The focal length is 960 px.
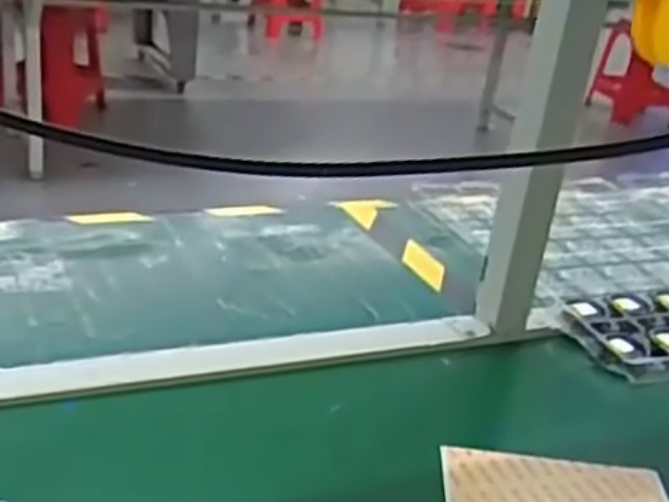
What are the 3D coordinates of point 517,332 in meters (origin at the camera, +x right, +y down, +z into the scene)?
(0.175, 0.078, 0.917)

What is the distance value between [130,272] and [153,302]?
6.4 centimetres

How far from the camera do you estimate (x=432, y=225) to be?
1.135 m

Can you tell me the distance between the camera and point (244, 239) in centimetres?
105.0

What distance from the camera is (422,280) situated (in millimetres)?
1002

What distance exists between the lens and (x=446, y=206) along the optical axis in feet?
3.861

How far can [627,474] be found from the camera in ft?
2.369

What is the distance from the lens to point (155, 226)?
1035 mm

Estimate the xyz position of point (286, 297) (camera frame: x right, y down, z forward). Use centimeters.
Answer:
(-4.6, 4.7, 93.5)

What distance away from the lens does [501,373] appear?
942 mm

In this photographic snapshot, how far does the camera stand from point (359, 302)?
0.944 m

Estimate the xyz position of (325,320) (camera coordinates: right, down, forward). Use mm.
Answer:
(-8, 66, 898)

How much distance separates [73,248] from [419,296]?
0.349 m

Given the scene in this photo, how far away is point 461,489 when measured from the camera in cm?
67.8

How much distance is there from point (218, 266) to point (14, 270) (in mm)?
195
